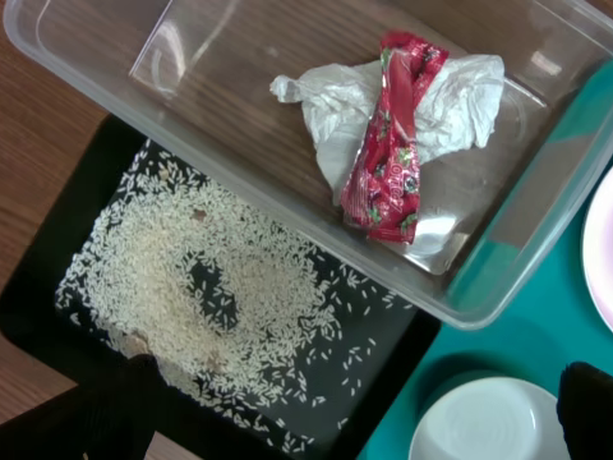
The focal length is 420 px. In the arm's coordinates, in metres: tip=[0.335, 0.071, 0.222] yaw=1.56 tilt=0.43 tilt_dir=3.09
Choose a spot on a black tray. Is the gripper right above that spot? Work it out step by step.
Black tray: at (36, 327)
Spot straight below the gripper: (357, 267)
Error right in the image ≈ -0.244 m
Error up in the image ≈ -0.048 m
Image right, in the arm's axes = (cos(yaw), sin(yaw)) = (cos(1.56), sin(1.56)) = (0.011, 1.000)
Image up, in the arm's axes = (-sin(yaw), cos(yaw)) = (-1.000, 0.011)
Move = error right × image right + error up × image up = -0.244 × (0.011, 1.000) + (-0.048) × (-1.000, 0.011) = (0.045, -0.245) m
Target = tip + move = (0.335, 0.071) + (0.045, -0.245) = (0.380, -0.174) m
Distance to move = √(0.045² + (-0.245)²) = 0.249 m
Lined up (within 0.02 m)? 0.249 ≥ 0.02, so no
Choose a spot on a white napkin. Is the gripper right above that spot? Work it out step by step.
White napkin: at (337, 90)
Spot straight below the gripper: (357, 267)
Error right in the image ≈ -0.013 m
Error up in the image ≈ 0.118 m
Image right, in the arm's axes = (cos(yaw), sin(yaw)) = (cos(1.56), sin(1.56)) = (0.011, 1.000)
Image up, in the arm's axes = (-sin(yaw), cos(yaw)) = (-1.000, 0.011)
Move = error right × image right + error up × image up = -0.013 × (0.011, 1.000) + 0.118 × (-1.000, 0.011) = (-0.118, -0.012) m
Target = tip + move = (0.335, 0.071) + (-0.118, -0.012) = (0.217, 0.059) m
Distance to move = √((-0.118)² + (-0.012)²) = 0.119 m
Lined up (within 0.02 m)? 0.119 ≥ 0.02, so no
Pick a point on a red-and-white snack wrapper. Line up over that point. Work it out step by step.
Red-and-white snack wrapper: at (379, 193)
Spot straight below the gripper: (357, 267)
Error right in the image ≈ 0.014 m
Error up in the image ≈ 0.053 m
Image right, in the arm's axes = (cos(yaw), sin(yaw)) = (cos(1.56), sin(1.56)) = (0.011, 1.000)
Image up, in the arm's axes = (-sin(yaw), cos(yaw)) = (-1.000, 0.011)
Move = error right × image right + error up × image up = 0.014 × (0.011, 1.000) + 0.053 × (-1.000, 0.011) = (-0.053, 0.015) m
Target = tip + move = (0.335, 0.071) + (-0.053, 0.015) = (0.282, 0.086) m
Distance to move = √((-0.053)² + 0.015²) = 0.055 m
Lined up to begin with (within 0.02 m)? 0.055 ≥ 0.02, so no
